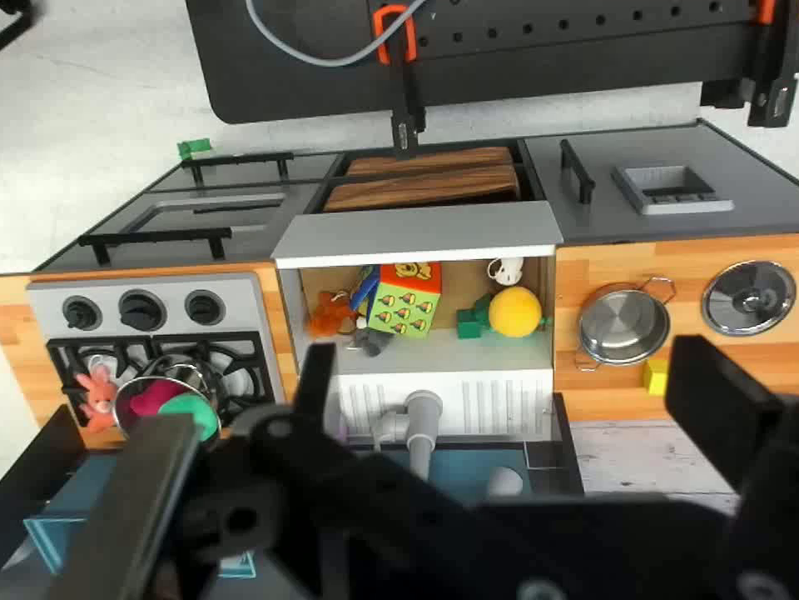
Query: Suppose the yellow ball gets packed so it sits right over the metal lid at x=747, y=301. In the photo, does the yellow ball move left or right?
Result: Right.
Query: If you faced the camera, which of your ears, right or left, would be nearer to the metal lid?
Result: Left.
